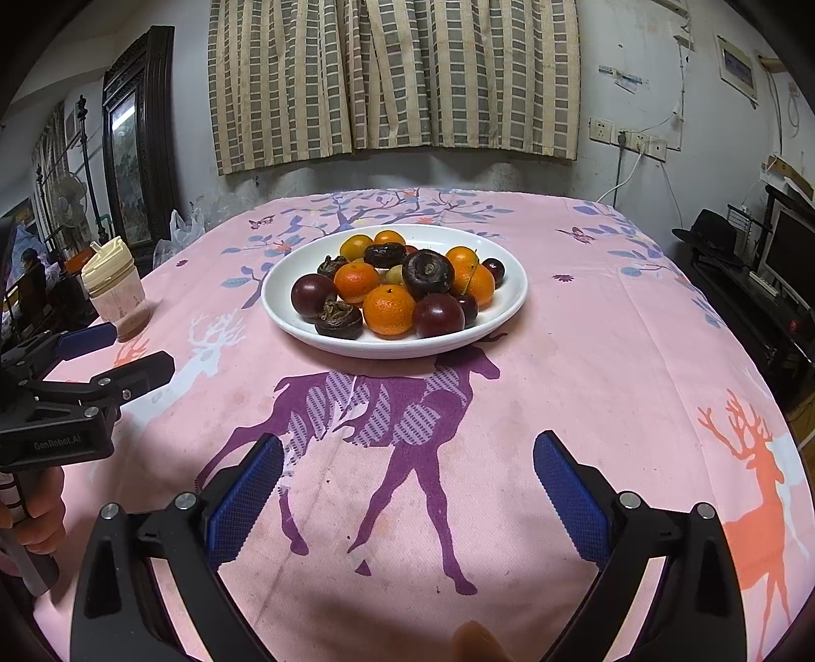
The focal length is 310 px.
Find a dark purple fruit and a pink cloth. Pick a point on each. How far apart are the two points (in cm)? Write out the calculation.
Dark purple fruit: pixel (312, 291), depth ≈ 25.4 cm
Pink cloth: pixel (615, 355), depth ≈ 22.2 cm
Offset in the image plane ≈ 26.0 cm
Depth offset = 25.4 − 22.2 = 3.2 cm
Distance = √(offset in the image plane² + depth offset²) = √(26.0² + 3.2²) = 26.2 cm
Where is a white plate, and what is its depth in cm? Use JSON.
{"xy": [304, 260], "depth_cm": 34.2}
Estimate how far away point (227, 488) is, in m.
0.072
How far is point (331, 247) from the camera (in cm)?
37.1
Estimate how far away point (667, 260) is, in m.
0.359
